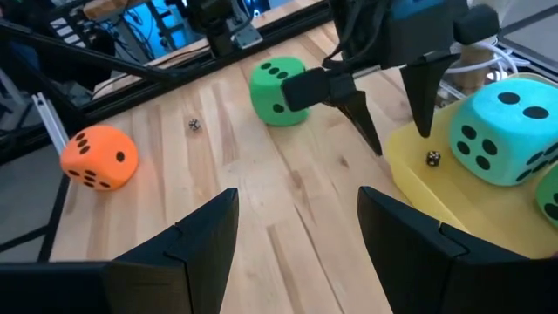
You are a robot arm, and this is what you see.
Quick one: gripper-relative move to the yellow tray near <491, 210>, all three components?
21.4 cm right, 10.1 cm down and 16.2 cm forward, relative to the hand.

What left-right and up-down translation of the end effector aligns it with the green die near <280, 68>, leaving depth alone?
It needs 0.7 cm left and 3.0 cm up.

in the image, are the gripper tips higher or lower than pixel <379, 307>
The gripper tips are higher in the image.

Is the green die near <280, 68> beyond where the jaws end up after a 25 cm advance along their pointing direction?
yes

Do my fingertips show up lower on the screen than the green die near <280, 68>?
Yes.

